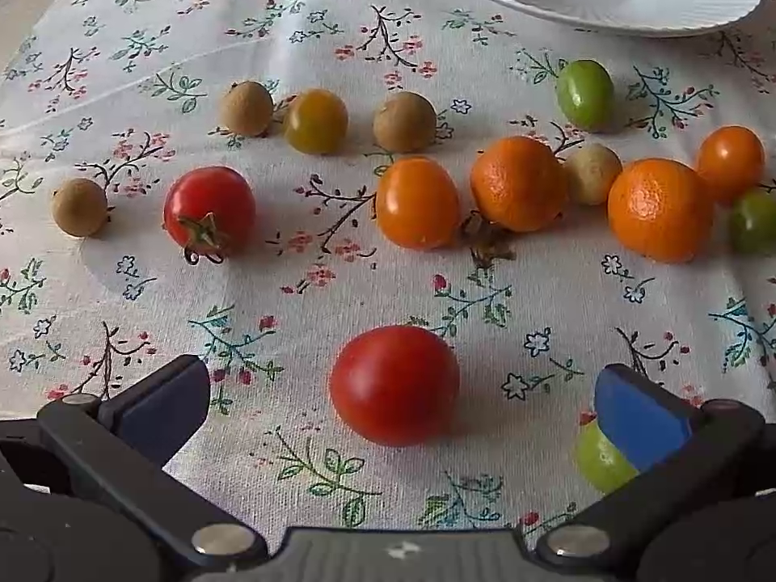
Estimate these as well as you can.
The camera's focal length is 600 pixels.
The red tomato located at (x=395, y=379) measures 3.9cm across.
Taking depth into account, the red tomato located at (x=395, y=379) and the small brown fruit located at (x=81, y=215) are 15.7cm apart.
